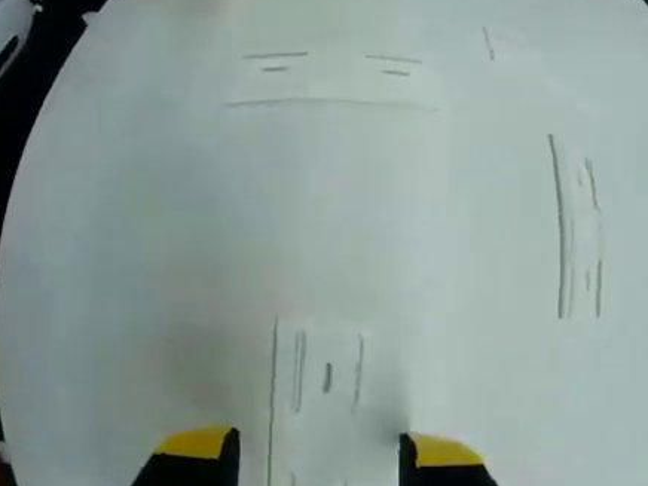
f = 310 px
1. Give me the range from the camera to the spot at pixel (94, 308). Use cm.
It's roughly 11.5 centimeters from the lens.
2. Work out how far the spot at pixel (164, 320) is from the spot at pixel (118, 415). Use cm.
Estimated: 5.6 centimeters.
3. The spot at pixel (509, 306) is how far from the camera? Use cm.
About 11.6 centimeters.
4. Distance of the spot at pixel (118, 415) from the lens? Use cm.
It's about 10.5 centimeters away.
